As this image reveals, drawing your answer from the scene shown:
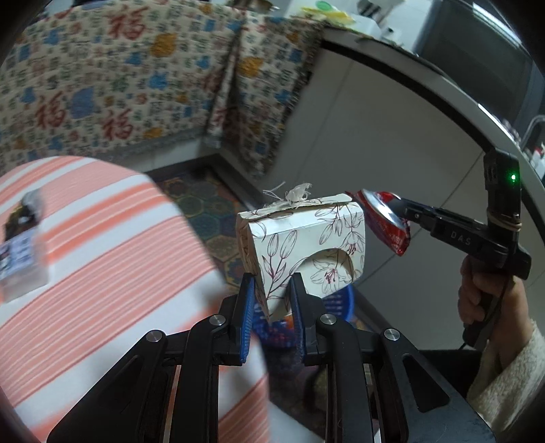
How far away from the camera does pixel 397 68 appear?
0.340 m

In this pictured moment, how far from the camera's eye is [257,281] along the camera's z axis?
4.56 inches

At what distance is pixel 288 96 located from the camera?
57.5 centimetres

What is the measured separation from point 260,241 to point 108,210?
22.2 cm

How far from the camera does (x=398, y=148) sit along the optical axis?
446mm

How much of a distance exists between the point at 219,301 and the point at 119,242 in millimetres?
128

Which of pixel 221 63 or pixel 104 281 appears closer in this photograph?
pixel 104 281

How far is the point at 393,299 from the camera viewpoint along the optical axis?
0.600 metres

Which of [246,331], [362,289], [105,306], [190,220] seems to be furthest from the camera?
[190,220]

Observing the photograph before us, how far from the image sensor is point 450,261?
1.389 feet

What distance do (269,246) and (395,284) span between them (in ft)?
2.126

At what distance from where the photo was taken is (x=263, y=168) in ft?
2.543

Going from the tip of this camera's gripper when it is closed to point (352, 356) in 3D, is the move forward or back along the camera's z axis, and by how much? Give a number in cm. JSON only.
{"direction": "back", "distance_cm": 7.5}

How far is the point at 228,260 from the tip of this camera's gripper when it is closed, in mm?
626

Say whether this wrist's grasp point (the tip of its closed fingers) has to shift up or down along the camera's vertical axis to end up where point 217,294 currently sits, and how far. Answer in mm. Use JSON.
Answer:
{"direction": "down", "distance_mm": 32}

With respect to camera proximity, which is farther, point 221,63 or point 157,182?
point 157,182

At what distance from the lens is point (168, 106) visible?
1.951 feet

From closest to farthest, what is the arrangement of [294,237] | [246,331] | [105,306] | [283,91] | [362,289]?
[246,331] < [294,237] < [105,306] < [283,91] < [362,289]

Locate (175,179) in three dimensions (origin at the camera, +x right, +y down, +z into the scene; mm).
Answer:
(-457, -225, 918)

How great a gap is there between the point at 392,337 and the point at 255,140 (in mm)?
750

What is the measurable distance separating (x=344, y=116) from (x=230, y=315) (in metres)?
0.599

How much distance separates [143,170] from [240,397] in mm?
879

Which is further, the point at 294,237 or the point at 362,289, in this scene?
the point at 362,289

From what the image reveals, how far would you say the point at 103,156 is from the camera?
530 mm

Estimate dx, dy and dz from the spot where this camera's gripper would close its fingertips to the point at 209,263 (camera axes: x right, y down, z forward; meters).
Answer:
(-0.064, 0.005, 0.084)

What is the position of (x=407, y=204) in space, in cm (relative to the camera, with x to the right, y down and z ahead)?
(13.6, -2.2, 17.9)

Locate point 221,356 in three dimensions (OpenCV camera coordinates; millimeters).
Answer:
(-18, 47, 64)
